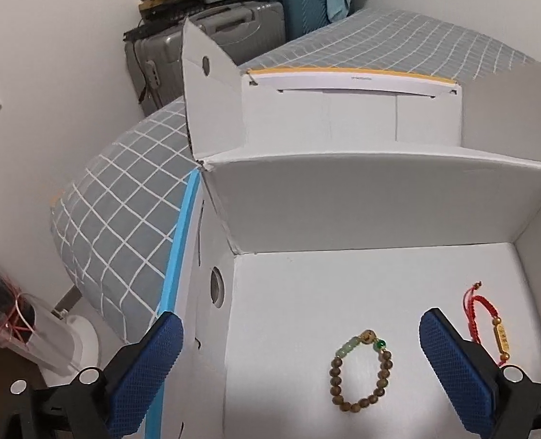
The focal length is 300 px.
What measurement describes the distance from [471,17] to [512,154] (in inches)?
38.73

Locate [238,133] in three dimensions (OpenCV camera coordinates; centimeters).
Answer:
(-4.3, -11.1, 36.8)

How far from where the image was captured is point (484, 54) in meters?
0.672

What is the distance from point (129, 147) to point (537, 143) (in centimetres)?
57.0

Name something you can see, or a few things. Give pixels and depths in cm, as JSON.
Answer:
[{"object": "open white cardboard box", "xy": [374, 217], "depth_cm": 24.6}]

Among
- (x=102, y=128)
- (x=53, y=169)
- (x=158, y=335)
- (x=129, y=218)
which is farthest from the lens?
(x=102, y=128)

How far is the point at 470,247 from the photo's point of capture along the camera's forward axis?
26.9cm

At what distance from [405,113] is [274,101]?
195 mm

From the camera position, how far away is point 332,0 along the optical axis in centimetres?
86.0

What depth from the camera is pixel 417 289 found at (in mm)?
250

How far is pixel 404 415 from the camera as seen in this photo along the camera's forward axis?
18.1cm

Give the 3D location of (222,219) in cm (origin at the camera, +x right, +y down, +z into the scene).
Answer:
(-4.2, 0.0, 25.3)

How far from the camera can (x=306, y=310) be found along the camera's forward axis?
9.97 inches

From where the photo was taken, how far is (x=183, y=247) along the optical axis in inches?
6.62

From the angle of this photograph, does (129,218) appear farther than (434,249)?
Yes

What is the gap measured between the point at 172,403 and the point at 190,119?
18.3 centimetres

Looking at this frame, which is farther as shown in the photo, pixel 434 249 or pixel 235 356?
pixel 434 249

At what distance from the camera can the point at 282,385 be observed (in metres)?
0.214
